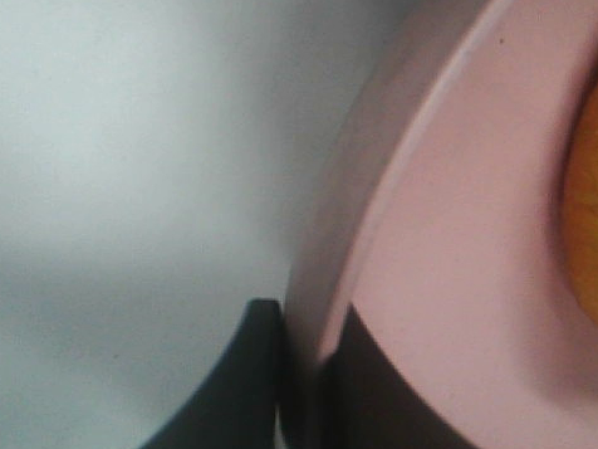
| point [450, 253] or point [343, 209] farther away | point [450, 253] |
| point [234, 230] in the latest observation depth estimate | 9 inches |
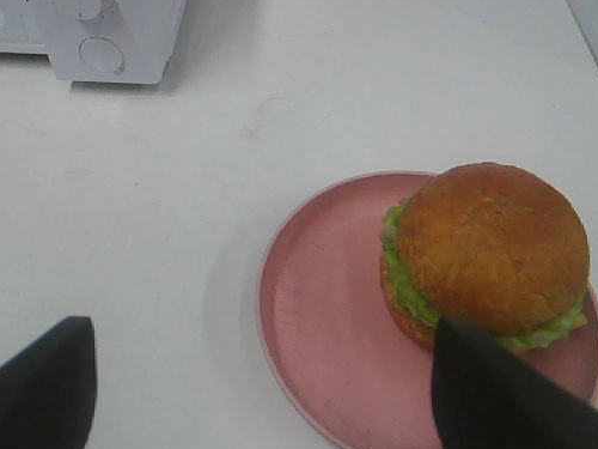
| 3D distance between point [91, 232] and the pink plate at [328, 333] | 7 inches |
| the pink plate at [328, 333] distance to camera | 15 inches |
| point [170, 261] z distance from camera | 16 inches |
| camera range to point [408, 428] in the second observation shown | 14 inches |
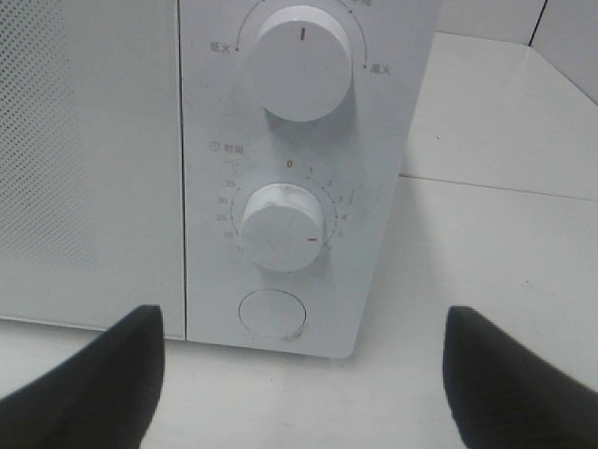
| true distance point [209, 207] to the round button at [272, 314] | 3 inches |
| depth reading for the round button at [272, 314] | 10 inches |
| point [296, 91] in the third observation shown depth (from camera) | 7 inches |
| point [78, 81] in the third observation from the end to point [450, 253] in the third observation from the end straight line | 5 inches |
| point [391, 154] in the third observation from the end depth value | 3 inches |
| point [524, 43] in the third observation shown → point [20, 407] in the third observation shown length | 43 inches |
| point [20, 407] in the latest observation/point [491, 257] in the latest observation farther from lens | point [491, 257] in the latest observation |
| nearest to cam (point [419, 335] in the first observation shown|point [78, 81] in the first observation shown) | point [419, 335] in the first observation shown |
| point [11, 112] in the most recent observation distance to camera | 8 inches |
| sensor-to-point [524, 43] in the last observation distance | 39 inches |
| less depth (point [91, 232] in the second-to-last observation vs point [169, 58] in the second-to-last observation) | point [91, 232] in the second-to-last observation |
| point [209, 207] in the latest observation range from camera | 9 inches |
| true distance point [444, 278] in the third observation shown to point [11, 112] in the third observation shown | 12 inches |
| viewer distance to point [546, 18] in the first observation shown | 5 inches |
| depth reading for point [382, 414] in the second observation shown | 14 inches |
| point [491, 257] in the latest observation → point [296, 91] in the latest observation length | 11 inches |
